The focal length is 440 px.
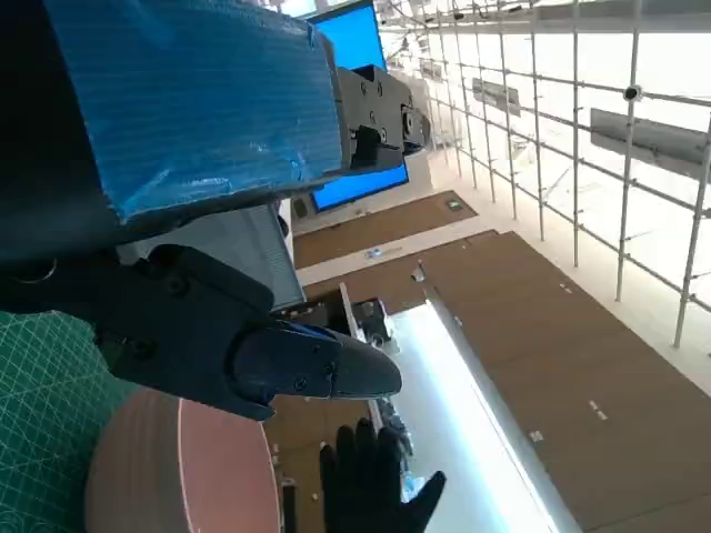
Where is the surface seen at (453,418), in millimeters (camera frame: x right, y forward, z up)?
(616, 2685, -920)

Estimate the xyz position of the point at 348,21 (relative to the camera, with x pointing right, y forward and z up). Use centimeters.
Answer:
(-1.8, 131.2, 75.1)

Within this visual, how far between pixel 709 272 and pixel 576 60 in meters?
1.781

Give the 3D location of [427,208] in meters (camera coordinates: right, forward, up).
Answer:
(0.857, 5.119, 0.717)

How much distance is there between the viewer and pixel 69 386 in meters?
0.316

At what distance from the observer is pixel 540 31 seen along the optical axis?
350.2cm

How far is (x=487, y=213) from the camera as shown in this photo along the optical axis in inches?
186.76

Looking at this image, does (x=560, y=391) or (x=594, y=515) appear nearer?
(x=594, y=515)

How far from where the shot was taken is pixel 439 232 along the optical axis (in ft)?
15.027

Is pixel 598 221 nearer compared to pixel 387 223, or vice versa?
pixel 598 221

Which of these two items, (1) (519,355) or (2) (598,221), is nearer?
(1) (519,355)

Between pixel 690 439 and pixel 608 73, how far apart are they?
2.434m

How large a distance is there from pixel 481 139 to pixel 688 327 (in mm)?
2904

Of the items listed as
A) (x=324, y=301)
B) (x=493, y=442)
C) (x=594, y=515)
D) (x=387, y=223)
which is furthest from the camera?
(x=387, y=223)

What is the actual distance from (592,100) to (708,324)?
1.795 meters

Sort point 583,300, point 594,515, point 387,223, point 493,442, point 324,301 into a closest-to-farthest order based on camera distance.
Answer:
point 594,515
point 493,442
point 583,300
point 324,301
point 387,223

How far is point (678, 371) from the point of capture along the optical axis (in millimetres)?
2487

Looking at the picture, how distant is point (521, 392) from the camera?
2.596 m

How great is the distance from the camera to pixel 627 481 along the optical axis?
6.745 ft

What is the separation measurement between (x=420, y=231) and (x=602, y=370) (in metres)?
2.460

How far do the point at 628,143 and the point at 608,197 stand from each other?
53.1 centimetres

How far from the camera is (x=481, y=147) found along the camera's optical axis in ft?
16.424

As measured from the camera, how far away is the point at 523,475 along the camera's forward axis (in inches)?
89.73
